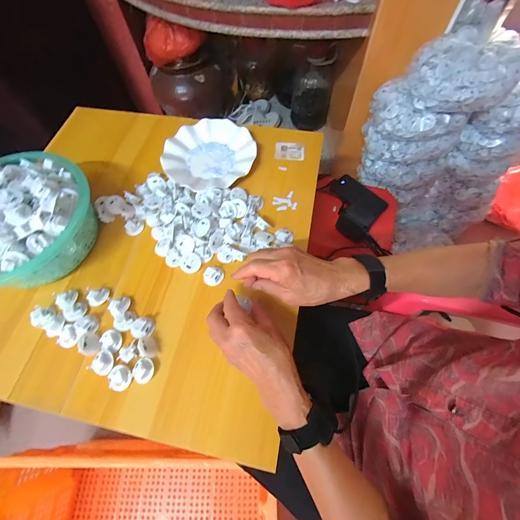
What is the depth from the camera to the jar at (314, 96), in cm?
111.2
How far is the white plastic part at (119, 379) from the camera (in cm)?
36.4
